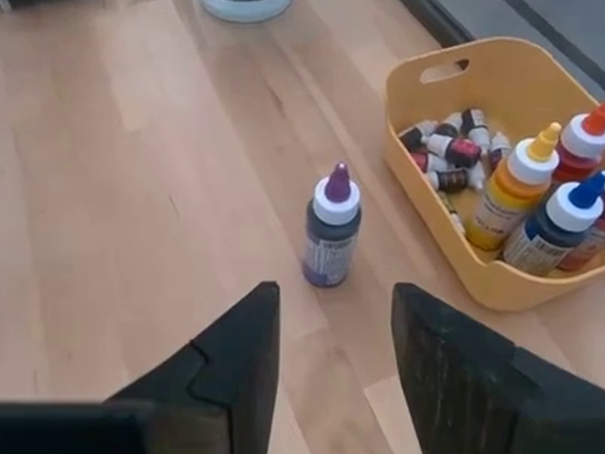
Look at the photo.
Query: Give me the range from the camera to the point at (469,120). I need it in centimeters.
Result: Approximately 43.9cm
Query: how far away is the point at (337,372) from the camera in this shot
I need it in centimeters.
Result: Approximately 32.9cm
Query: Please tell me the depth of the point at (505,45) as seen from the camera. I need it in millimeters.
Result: Approximately 406mm
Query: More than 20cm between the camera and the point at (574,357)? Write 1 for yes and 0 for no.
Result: 1
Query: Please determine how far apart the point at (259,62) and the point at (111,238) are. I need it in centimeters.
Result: Approximately 23.7cm
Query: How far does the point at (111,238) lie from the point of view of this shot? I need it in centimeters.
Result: Approximately 37.8cm
